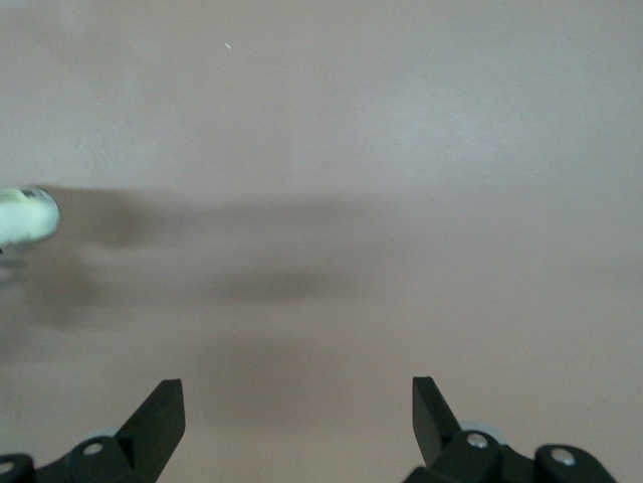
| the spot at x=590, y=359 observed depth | 485mm |
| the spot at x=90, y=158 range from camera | 522mm |
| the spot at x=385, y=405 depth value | 537mm |
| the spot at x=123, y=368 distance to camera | 584mm |
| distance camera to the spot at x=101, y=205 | 533mm |
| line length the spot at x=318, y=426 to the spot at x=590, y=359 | 369mm |
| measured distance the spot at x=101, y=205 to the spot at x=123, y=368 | 247mm |
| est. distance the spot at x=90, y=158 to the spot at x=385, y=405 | 525mm |
